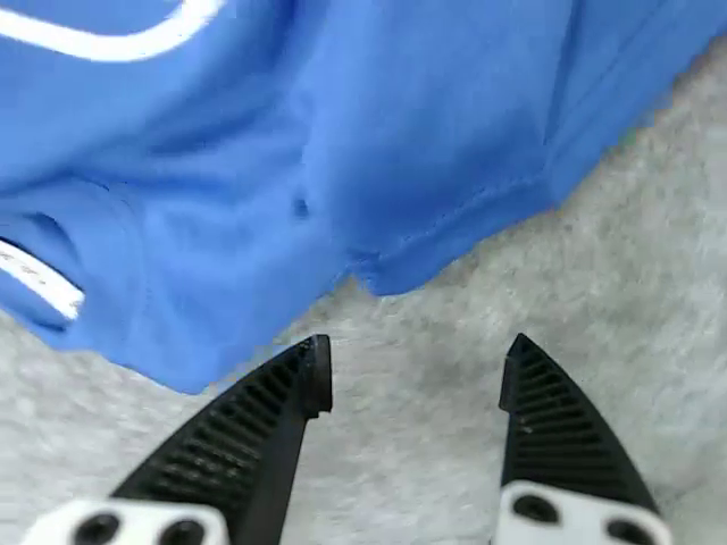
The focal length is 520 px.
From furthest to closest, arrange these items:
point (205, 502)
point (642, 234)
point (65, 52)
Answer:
1. point (642, 234)
2. point (65, 52)
3. point (205, 502)

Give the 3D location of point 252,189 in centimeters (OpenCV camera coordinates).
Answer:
(-3.2, -2.6, 17.2)

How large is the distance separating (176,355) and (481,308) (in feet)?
0.38

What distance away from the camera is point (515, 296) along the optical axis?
19.3 centimetres

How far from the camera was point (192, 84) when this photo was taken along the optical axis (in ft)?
0.51

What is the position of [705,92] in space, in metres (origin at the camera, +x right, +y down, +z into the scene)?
(0.119, -0.058, 0.172)

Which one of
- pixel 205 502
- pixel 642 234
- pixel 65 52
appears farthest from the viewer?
pixel 642 234

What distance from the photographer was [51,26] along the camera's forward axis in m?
0.15

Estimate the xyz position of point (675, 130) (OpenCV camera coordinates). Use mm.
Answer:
(110, -46, 175)

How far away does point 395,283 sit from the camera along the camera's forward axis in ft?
0.55

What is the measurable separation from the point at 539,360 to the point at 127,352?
0.484 feet

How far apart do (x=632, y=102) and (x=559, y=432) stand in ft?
0.37

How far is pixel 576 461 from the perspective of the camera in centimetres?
8.5

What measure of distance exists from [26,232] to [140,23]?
8.2 cm

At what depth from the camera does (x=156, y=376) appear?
0.20 metres

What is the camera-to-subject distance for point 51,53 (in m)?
0.16

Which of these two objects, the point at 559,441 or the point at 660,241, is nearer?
the point at 559,441

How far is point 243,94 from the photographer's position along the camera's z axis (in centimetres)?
16.0

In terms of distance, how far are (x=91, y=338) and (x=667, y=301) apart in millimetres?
216

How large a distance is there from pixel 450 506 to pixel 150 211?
0.17 m

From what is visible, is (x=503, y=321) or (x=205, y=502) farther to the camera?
(x=503, y=321)

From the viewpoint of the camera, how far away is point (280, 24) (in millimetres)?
151

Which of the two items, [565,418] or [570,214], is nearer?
[565,418]
